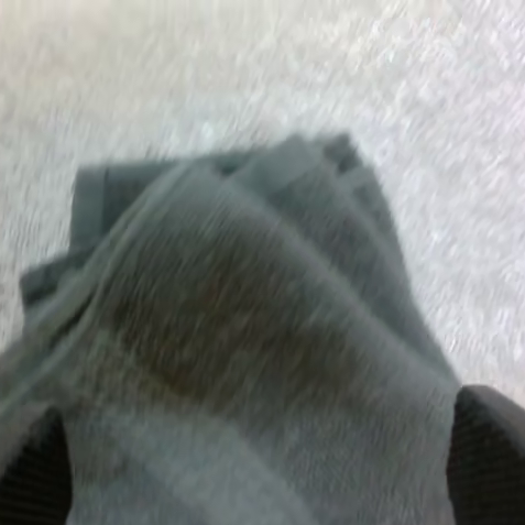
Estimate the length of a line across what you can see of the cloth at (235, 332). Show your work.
Physical size ≈ 14.9 cm
Endpoints: (23, 332), (429, 332)
Apparent size = 429 - 23 = 406 px
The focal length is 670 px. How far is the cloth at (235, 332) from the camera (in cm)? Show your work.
Depth = focal length × physical size / apparent size = 670 × 14.9 / 406 = 24.6 cm
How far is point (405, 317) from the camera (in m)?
0.241
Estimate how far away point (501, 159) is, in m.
0.281
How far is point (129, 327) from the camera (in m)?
0.236
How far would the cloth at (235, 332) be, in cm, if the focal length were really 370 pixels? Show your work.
Depth = focal length × physical size / apparent size = 370 × 14.9 / 406 = 13.6 cm
